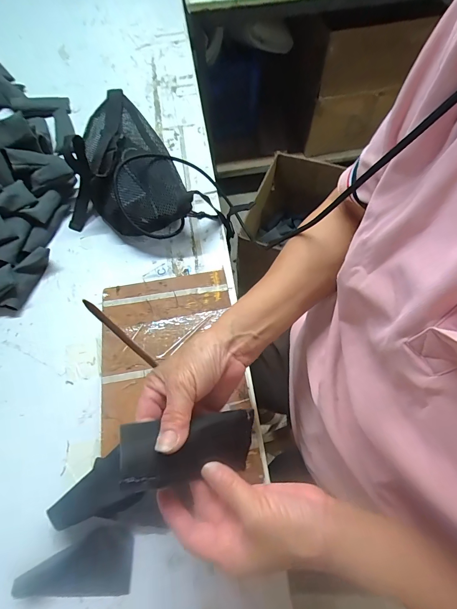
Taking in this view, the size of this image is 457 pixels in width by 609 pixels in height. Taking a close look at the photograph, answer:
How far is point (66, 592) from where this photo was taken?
0.320 metres

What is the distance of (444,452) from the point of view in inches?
7.88

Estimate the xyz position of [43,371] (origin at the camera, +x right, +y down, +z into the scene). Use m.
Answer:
(-0.244, 0.089, 0.424)

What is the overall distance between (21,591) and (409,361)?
425 millimetres

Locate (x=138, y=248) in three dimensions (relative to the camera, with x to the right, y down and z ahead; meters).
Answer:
(-0.143, -0.090, 0.512)

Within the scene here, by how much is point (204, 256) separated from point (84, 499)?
0.343m

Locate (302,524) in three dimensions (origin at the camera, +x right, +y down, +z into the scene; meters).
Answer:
(0.050, 0.149, 0.216)

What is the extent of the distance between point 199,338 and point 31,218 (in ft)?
1.311

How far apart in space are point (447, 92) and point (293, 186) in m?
1.061

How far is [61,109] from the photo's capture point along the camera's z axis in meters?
0.659

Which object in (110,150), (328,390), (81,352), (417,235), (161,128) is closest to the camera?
(417,235)

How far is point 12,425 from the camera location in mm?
396

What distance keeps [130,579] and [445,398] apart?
343 millimetres

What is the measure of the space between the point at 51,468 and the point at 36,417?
6.7 cm

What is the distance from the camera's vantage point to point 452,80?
180 mm

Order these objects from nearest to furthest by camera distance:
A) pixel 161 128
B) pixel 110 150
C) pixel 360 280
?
1. pixel 360 280
2. pixel 110 150
3. pixel 161 128

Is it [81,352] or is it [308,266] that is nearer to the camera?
[308,266]

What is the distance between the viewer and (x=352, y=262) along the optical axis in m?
0.259

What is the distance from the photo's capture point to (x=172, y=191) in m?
0.467

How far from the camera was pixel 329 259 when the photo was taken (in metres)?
0.319

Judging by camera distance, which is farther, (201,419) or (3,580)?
(3,580)

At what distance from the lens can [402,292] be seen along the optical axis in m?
0.216
